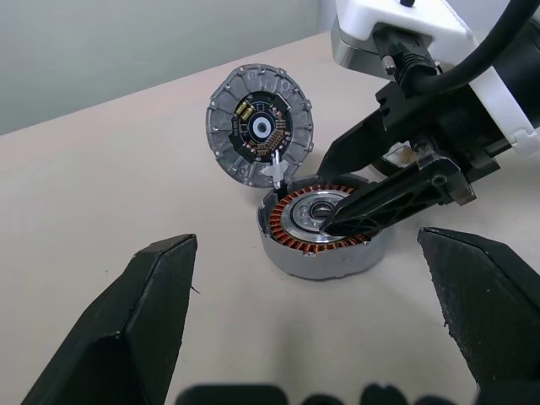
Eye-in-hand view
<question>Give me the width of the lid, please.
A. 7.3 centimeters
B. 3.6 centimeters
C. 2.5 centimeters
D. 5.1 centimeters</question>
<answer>A</answer>
